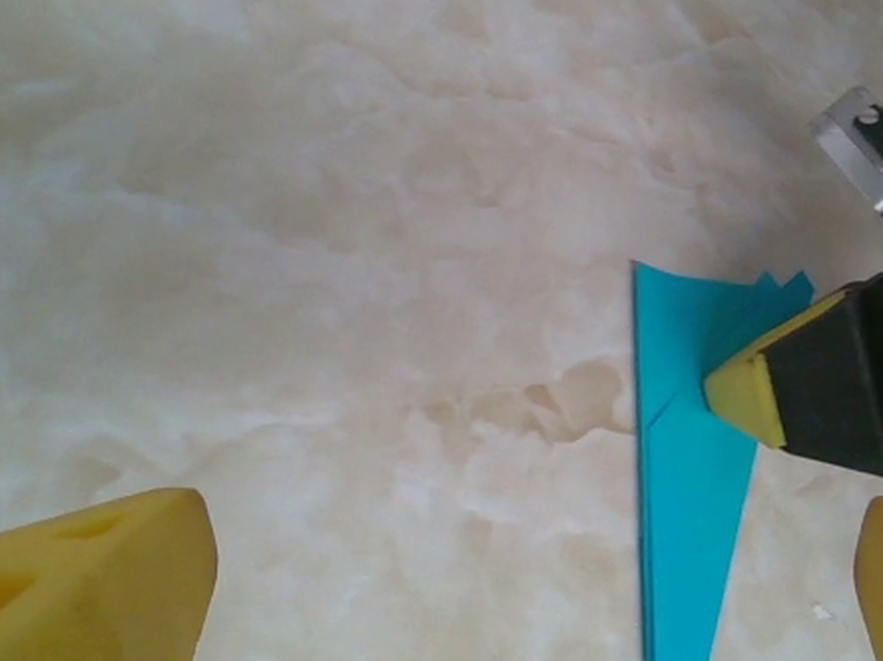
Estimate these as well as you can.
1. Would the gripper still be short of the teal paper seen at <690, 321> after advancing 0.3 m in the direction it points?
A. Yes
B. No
B.
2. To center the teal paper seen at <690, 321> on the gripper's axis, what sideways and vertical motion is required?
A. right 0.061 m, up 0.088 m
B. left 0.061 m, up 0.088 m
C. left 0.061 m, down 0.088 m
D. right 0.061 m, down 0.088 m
D.
